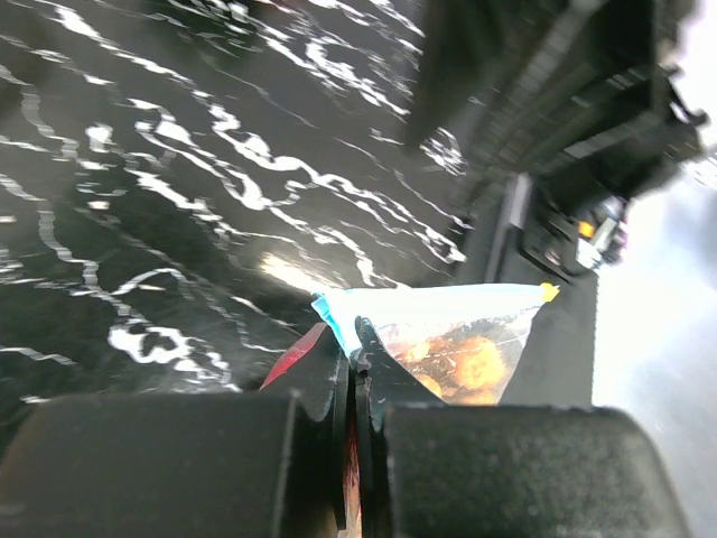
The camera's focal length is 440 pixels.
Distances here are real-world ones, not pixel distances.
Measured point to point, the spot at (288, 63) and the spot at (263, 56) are 2.3cm apart.
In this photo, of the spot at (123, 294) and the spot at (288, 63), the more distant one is the spot at (288, 63).
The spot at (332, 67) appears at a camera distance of 41.8cm.
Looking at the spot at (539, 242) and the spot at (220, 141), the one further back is the spot at (539, 242).
